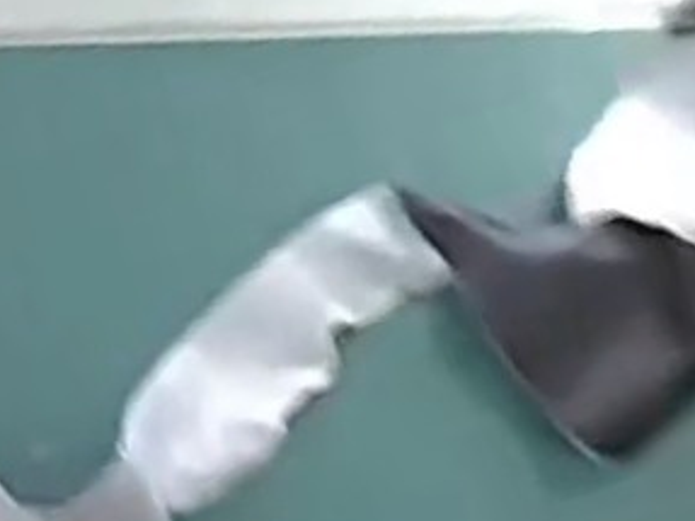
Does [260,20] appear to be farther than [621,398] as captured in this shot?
Yes

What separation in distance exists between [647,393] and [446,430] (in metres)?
0.040

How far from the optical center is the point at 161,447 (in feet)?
0.937

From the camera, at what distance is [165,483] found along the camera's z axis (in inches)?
11.17

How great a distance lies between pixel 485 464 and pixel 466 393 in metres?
0.014

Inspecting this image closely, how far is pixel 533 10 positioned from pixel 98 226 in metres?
0.091

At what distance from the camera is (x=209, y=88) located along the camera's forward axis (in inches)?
12.20

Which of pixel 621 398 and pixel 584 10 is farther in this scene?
pixel 584 10

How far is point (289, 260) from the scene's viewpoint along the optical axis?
29.5 centimetres

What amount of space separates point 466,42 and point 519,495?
86 millimetres

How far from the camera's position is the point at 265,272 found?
29.4 centimetres

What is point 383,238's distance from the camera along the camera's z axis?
0.296 metres

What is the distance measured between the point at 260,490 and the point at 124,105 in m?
0.078

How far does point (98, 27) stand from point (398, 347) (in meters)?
0.083

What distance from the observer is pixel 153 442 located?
0.285m

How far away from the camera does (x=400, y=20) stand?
0.313 meters

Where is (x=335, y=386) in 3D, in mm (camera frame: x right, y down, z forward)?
(-2, 23, 294)

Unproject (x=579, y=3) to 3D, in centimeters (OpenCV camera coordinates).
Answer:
(4.3, -4.8, 31.4)

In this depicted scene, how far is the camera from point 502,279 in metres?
0.290

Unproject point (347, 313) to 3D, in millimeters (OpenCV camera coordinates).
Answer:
(0, 10, 295)
